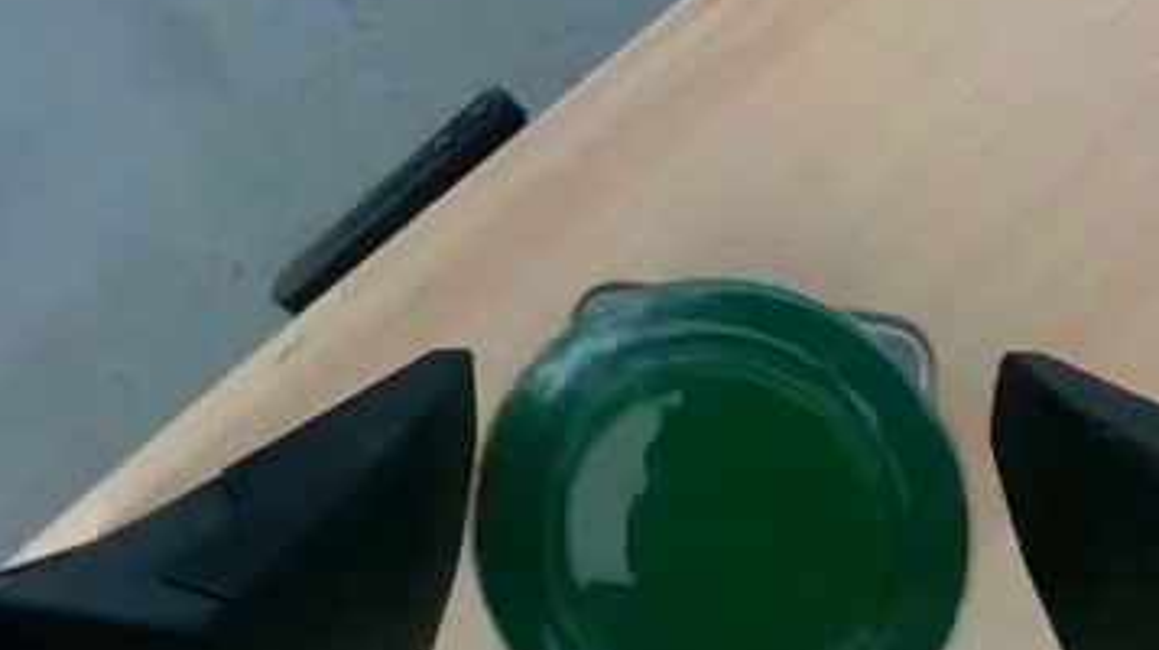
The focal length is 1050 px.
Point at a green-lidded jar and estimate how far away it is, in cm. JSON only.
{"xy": [722, 547], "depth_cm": 9.3}
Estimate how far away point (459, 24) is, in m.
1.184
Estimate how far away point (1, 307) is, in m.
1.246
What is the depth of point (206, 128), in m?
1.223
